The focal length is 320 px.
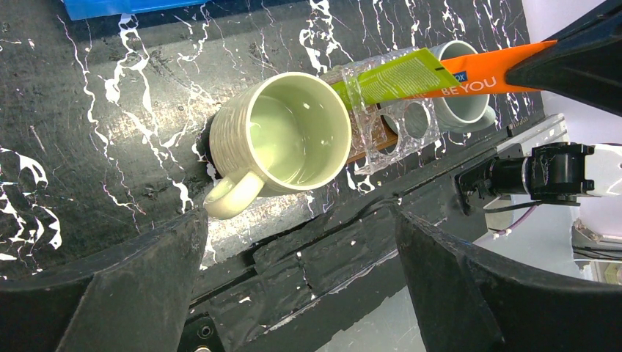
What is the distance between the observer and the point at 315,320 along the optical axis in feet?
1.218

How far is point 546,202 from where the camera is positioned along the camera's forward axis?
460 mm

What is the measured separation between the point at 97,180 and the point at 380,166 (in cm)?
25.0

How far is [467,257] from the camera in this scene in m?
0.088

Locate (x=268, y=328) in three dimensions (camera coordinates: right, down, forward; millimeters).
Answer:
(-41, 163, 344)

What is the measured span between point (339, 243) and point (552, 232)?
54.3 cm

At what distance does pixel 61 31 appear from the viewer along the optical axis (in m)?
0.261

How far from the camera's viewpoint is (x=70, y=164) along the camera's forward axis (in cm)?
26.2

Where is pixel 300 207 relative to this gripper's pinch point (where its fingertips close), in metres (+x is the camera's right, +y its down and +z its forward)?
(-0.003, 0.015, 0.218)

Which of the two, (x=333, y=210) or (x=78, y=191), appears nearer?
(x=78, y=191)

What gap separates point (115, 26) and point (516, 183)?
1.853 ft

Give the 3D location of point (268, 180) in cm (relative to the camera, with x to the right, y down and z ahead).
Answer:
(-2.6, 0.1, 22.8)

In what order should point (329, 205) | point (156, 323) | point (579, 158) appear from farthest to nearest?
point (579, 158) → point (329, 205) → point (156, 323)

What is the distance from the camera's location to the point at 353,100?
274 mm

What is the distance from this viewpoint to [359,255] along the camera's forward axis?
16.11 inches

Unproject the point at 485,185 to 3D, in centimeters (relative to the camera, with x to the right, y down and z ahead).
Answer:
(30.4, 1.1, 53.0)

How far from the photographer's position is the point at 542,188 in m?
0.445

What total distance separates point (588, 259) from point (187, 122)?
0.875 metres

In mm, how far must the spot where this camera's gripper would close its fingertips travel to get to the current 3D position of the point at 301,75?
130

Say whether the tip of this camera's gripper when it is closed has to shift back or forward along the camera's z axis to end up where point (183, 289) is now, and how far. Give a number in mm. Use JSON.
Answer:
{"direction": "back", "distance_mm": 28}

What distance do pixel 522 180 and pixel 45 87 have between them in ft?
1.967

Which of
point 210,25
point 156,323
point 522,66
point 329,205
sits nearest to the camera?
point 156,323

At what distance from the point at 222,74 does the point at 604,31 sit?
0.294m

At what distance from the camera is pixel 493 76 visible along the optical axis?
233 millimetres

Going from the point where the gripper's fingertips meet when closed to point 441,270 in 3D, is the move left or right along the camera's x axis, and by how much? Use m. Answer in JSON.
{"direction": "right", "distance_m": 0.046}

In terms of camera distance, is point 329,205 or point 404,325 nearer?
point 329,205

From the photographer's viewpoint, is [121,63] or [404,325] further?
[404,325]
